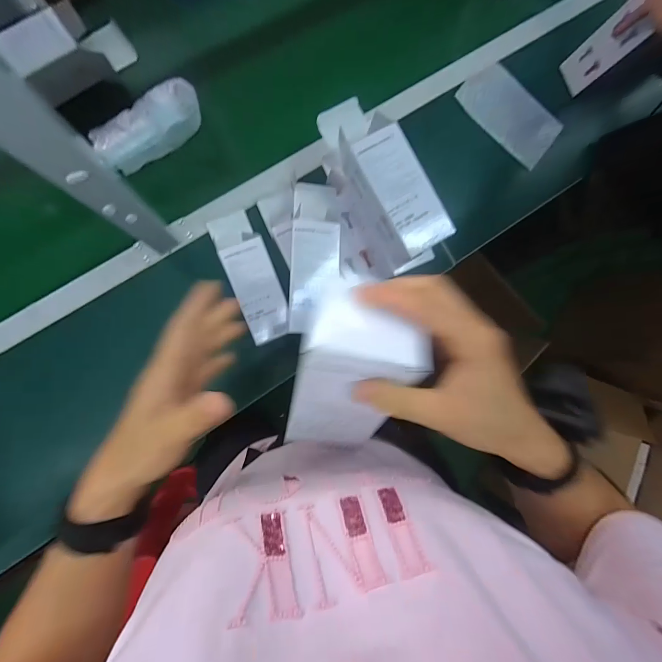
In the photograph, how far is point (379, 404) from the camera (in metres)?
0.216

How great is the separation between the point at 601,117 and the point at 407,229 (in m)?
0.669

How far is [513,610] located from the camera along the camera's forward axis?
0.171 m

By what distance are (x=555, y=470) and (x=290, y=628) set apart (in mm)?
196

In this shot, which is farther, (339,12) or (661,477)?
(661,477)

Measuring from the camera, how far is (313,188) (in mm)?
556

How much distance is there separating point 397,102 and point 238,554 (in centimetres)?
77.9

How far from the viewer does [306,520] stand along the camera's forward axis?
215mm

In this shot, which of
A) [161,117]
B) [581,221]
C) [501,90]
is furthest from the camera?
[581,221]

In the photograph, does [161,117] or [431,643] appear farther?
[161,117]

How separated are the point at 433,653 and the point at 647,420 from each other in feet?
5.384

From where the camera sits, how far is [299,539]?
20.6 cm

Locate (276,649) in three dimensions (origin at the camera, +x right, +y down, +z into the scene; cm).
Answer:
(-2.6, 15.1, 16.2)

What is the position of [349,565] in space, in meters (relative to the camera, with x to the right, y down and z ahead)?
(0.011, 0.134, 0.195)

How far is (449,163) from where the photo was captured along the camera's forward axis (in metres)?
0.716

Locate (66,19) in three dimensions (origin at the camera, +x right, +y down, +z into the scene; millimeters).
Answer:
(-399, -470, 517)

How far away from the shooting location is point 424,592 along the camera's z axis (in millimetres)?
177

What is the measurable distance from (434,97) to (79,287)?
2.433 ft

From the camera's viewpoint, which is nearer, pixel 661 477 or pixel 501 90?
pixel 501 90

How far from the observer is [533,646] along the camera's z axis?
0.513ft

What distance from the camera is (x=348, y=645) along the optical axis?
0.537 ft

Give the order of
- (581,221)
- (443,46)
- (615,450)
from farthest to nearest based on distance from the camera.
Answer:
1. (615,450)
2. (581,221)
3. (443,46)

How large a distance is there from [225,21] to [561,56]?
65.7 centimetres
